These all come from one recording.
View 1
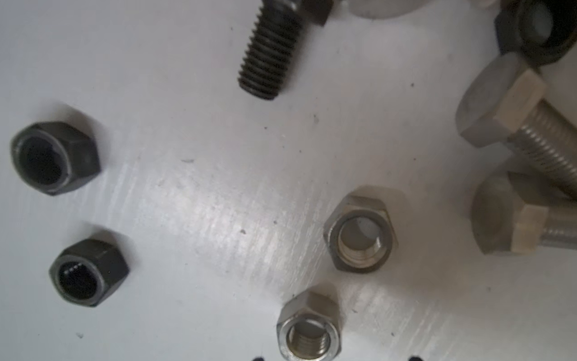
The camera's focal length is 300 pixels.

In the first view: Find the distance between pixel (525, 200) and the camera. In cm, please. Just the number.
8.1
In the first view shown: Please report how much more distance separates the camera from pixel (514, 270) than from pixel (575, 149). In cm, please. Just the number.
2.3
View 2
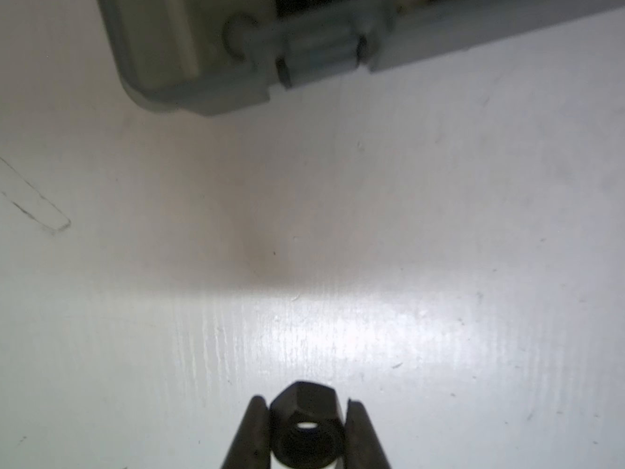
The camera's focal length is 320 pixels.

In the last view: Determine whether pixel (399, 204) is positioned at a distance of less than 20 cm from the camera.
yes
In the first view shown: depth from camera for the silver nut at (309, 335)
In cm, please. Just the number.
11.7
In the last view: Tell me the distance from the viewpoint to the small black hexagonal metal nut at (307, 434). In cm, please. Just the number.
8.4
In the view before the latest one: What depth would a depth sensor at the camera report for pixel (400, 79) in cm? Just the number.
10.1
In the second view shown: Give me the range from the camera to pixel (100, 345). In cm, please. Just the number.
14.9
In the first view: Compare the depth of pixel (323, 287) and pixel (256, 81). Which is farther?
pixel (323, 287)
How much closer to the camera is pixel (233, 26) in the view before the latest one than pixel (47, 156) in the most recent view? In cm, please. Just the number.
2.6
